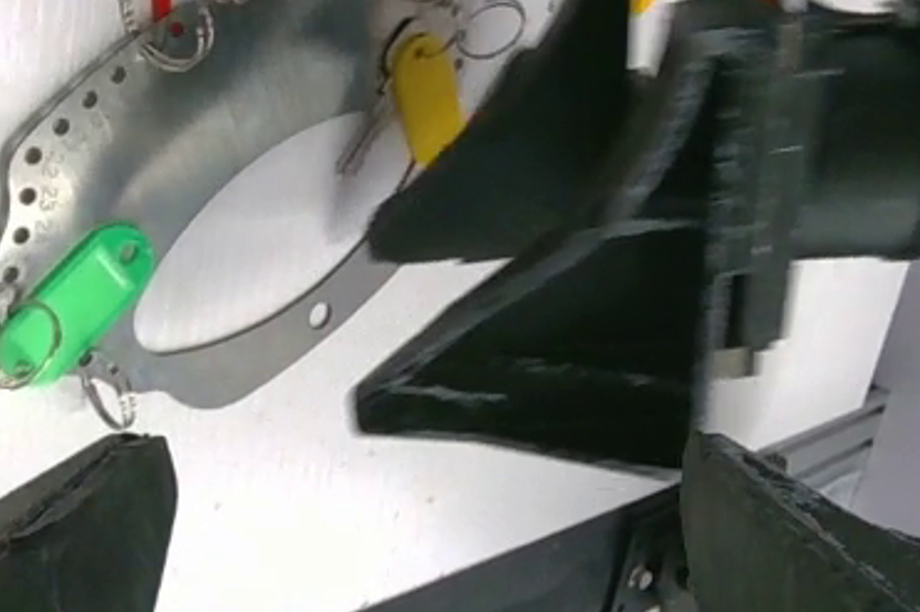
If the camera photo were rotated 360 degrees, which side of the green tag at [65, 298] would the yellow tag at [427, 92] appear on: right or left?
right
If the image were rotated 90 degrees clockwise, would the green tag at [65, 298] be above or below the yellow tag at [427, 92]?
above
